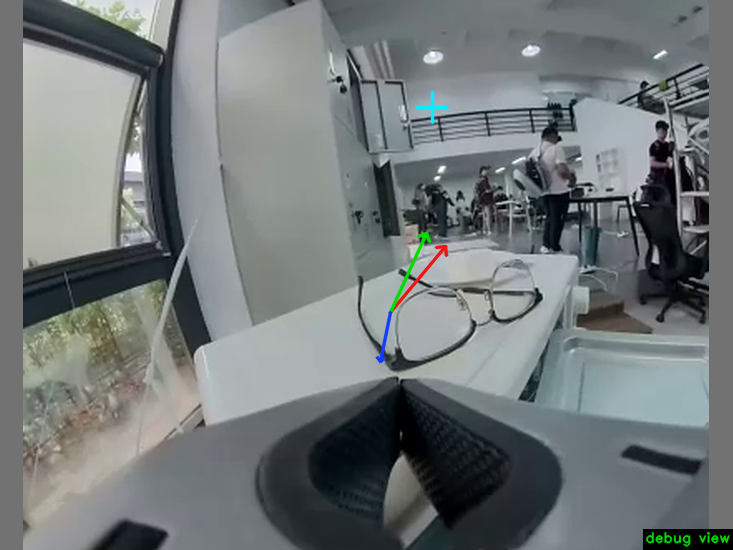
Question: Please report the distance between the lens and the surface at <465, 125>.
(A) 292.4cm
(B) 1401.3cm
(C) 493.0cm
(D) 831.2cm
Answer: (C) 493.0cm

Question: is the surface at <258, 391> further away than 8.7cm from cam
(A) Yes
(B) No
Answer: (A) Yes

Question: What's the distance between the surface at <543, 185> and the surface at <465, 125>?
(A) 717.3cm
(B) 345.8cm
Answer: (B) 345.8cm

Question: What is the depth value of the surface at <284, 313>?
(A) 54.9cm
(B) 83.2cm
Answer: (B) 83.2cm

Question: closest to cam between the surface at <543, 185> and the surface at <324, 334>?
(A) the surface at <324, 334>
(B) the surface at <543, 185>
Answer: (A) the surface at <324, 334>

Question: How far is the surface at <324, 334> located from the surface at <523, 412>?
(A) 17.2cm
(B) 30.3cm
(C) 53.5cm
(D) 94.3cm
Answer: (A) 17.2cm

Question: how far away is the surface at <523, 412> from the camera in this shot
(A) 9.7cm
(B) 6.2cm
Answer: (B) 6.2cm

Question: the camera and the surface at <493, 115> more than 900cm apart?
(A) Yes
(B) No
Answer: (B) No

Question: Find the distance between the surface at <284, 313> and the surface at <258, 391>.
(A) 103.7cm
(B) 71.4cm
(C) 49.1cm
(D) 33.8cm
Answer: (B) 71.4cm

